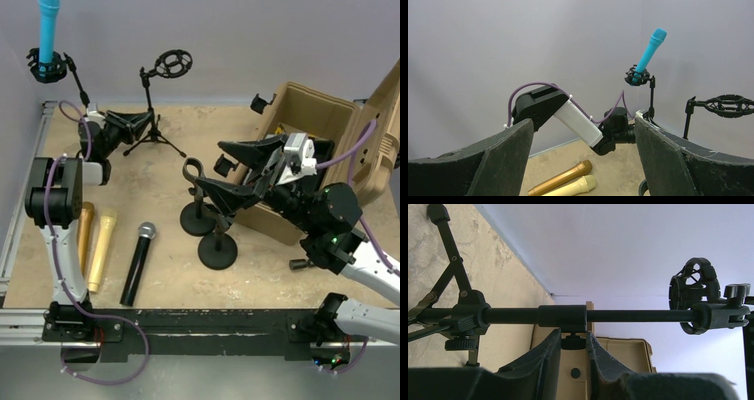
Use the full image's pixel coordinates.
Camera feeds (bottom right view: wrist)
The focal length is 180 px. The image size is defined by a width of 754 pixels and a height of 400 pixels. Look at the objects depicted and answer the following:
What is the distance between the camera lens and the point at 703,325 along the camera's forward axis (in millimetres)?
142

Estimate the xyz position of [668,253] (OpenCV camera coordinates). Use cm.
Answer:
(22.3, -12.5, 46.1)

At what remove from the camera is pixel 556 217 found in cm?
33.1

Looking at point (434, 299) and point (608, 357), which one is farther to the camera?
point (434, 299)

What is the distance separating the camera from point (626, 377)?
0.034 metres

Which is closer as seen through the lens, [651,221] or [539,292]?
[651,221]

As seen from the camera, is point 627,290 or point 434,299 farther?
point 627,290

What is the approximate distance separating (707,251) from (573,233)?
1.140 feet

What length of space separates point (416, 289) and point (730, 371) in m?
1.135

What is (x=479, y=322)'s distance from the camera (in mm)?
143

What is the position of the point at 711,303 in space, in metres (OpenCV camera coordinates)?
(0.116, 0.001, 0.160)

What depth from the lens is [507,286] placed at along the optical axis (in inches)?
14.35

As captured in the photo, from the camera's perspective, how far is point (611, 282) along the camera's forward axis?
0.699 meters

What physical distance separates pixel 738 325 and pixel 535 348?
0.509 feet

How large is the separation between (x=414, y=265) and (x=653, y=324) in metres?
0.907

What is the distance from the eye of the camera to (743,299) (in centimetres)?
13.8

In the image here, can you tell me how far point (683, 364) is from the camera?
0.848m
